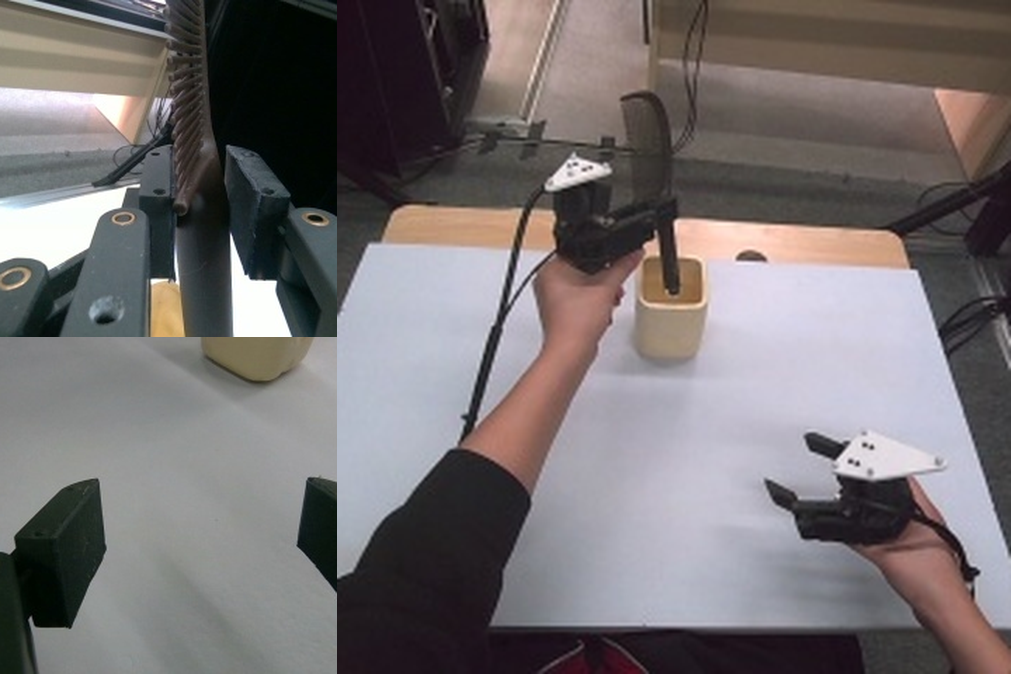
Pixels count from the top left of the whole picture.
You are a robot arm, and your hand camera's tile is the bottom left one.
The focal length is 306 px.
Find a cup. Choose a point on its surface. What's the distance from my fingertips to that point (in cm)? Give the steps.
Where the fingertips would meet: pixel (204, 523), depth ≈ 11.2 cm
Cup: pixel (256, 354), depth ≈ 24.9 cm
Forward = object depth - fingertip depth = 24.9 - 11.2 = 13.7 cm
Right of the fingertips ≈ 5.3 cm
Down from the fingertips ≈ -13.0 cm
Total distance = √(forward² + right² + down²) = √(13.7² + 5.3² + (-13.0)²) = 19.6 cm
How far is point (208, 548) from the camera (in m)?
0.17
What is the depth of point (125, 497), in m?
0.19
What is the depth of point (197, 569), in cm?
16.3
